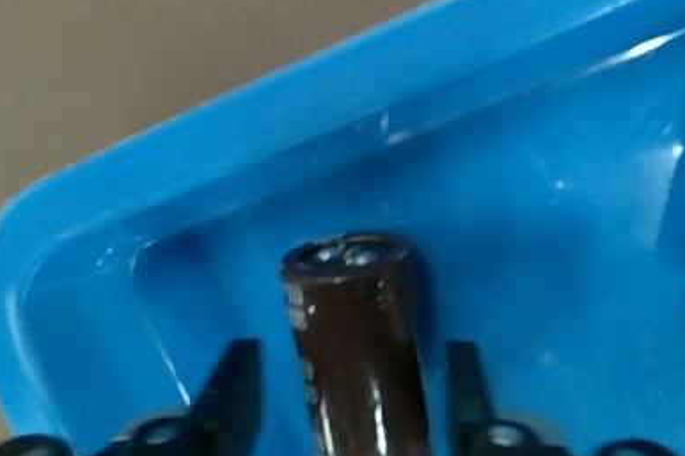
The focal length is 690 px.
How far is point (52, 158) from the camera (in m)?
0.174
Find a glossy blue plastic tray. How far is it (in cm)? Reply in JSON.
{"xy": [533, 125], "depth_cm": 14.9}
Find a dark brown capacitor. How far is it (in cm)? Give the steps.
Location: (346, 284)
Opposite edges: (307, 397), (419, 378)
Span in pixels = sqrt((419 - 307)**2 + (397 - 378)**2) = 114 px
Actual span ~ 2.3 cm
Depth = focal length * actual span / span in pixels = 690 * 2.3 / 114 = 13.9 cm
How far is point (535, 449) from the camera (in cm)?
11.4
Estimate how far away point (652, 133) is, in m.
0.146
